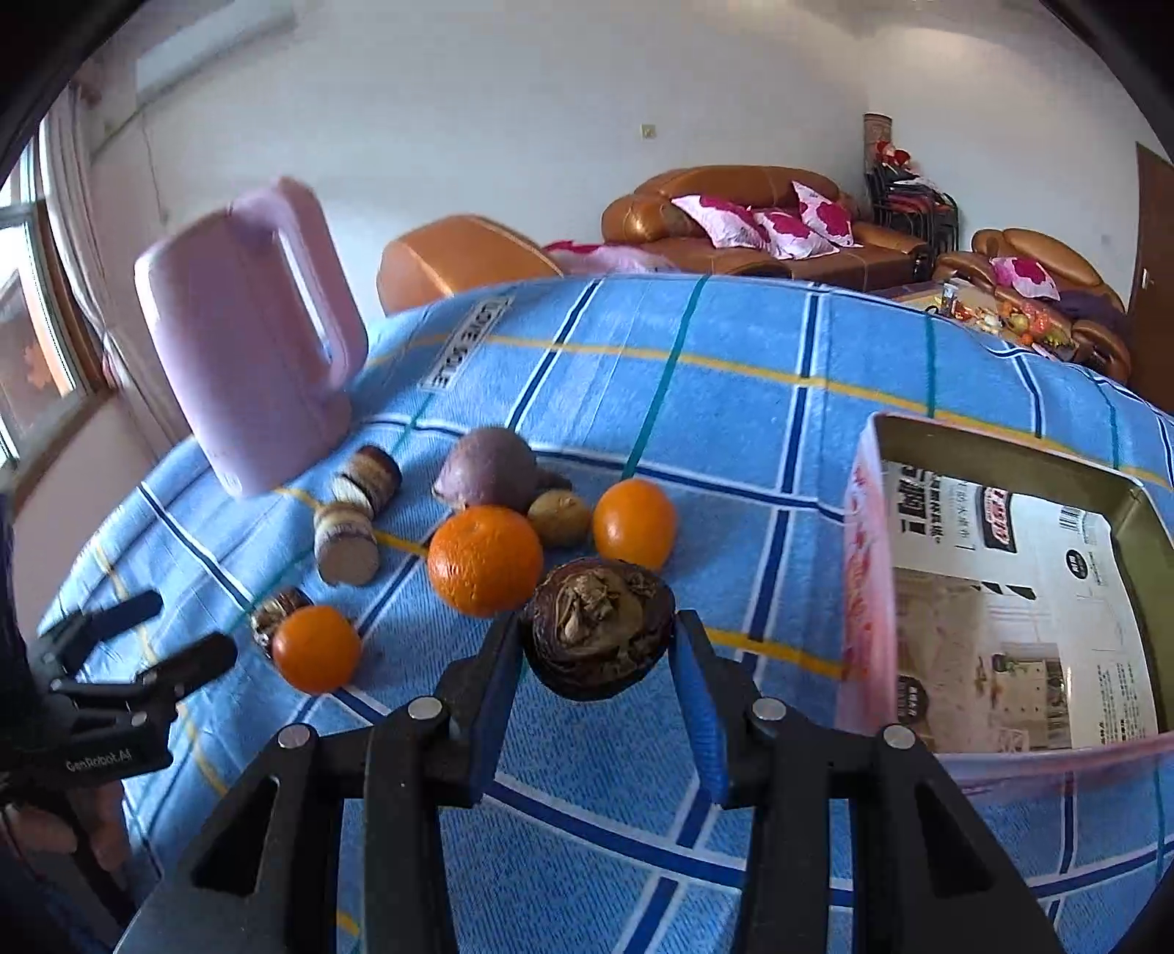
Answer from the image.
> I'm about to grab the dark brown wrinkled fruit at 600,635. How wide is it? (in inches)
1.4
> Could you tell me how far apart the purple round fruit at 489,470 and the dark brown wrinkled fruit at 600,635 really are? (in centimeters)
10.5
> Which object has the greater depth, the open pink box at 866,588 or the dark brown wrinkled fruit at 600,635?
open pink box
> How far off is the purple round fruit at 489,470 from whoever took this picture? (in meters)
0.188
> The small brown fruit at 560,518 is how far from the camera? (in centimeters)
19.1
